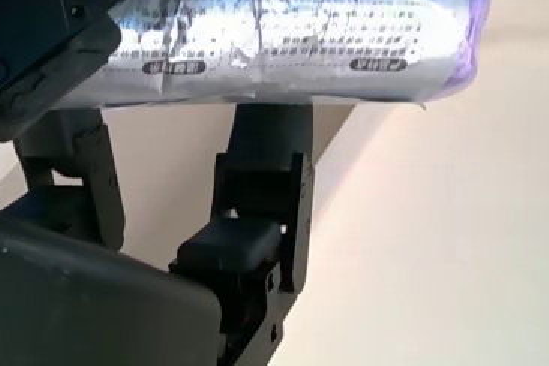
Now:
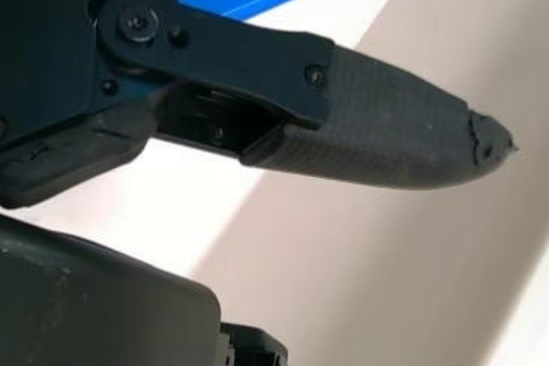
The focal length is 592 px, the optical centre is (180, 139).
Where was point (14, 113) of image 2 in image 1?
on the gripper
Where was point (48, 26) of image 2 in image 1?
on the gripper
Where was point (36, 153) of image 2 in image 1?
on the gripper
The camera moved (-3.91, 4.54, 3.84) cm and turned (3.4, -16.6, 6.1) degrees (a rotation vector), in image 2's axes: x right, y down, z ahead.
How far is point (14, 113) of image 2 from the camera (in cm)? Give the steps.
In image 1: it moves with the camera, so can't triangulate
Depth ≈ 7.9 cm
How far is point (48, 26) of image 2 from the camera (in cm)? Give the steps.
In image 1: it moves with the camera, so can't triangulate
Depth ≈ 8.3 cm
